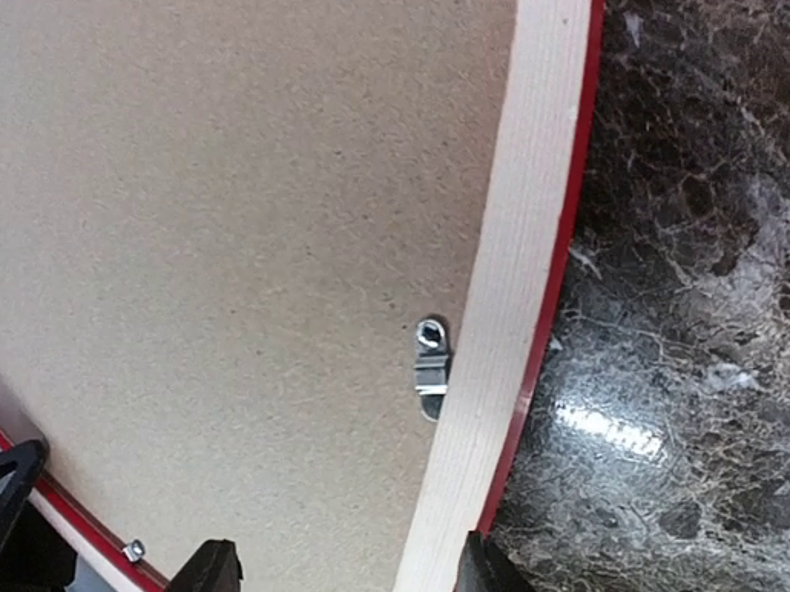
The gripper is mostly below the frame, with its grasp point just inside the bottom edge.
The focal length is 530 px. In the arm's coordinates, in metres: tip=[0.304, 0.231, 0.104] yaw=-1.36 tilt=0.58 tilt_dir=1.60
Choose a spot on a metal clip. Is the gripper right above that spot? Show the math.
Metal clip: pixel (433, 358)
Going straight down, the gripper lands at: (467, 420)
Gap right in the picture ≈ -0.016 m
Gap up in the picture ≈ 0.013 m
Picture right, in the arm's axes = (cos(yaw), sin(yaw)) = (cos(-1.36), sin(-1.36)) = (0.209, -0.978)
Picture up, in the arm's axes = (-sin(yaw), cos(yaw)) = (0.978, 0.209)
Move = gap right × picture right + gap up × picture up = -0.016 × (0.209, -0.978) + 0.013 × (0.978, 0.209) = (0.009, 0.018) m
Goal = tip + move = (0.304, 0.231) + (0.009, 0.018) = (0.313, 0.249) m
Distance to move = √(0.009² + 0.018²) = 0.02012 m
Lined up (within 0.02 m)? 0.02012 ≥ 0.02, so no
